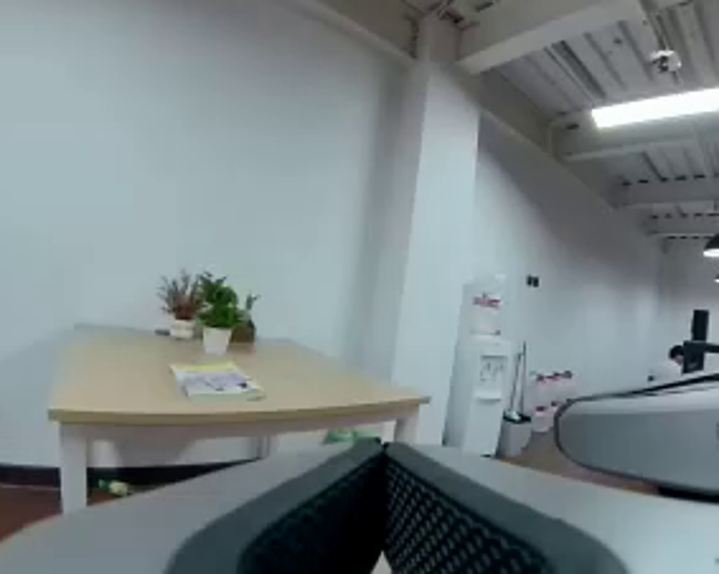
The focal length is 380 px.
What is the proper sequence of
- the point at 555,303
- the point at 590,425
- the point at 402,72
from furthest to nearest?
the point at 555,303 → the point at 402,72 → the point at 590,425

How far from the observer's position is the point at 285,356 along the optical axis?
150.9cm

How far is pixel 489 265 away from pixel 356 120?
1.63 metres

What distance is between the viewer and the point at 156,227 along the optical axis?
62.19 inches

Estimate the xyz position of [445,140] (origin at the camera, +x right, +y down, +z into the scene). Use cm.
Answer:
(55.0, -93.1, 229.4)

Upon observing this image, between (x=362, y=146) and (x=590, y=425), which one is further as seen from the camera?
(x=362, y=146)

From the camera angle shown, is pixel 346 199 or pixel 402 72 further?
pixel 402 72

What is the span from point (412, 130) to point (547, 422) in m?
2.88

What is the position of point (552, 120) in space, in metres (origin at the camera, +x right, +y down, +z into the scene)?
(1.978, -1.691, 3.434)

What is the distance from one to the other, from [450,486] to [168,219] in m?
1.80

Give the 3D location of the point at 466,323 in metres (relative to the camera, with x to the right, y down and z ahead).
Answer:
(0.769, 0.273, 2.707)

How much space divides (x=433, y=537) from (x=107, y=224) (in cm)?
178.1

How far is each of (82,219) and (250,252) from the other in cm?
77.4

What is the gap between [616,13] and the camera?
1.49 m

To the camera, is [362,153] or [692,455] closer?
[692,455]

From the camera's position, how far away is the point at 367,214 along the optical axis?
2259mm

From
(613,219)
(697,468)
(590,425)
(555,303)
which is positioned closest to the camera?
(697,468)

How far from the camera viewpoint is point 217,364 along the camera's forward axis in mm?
1218

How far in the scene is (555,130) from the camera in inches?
137.98

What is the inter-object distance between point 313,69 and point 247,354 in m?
1.58

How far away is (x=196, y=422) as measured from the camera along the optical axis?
763mm

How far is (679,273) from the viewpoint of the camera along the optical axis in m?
5.05

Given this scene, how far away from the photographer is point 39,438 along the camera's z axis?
1.32 m
